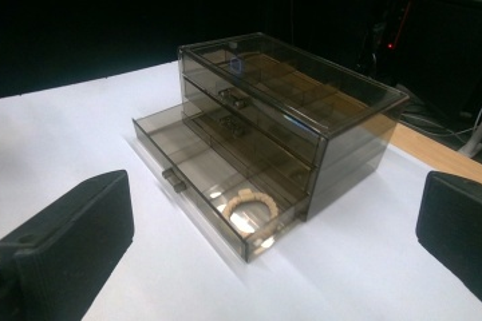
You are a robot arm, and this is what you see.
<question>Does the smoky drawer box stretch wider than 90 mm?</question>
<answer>yep</answer>
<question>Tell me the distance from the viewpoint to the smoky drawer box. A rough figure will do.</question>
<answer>263 mm</answer>
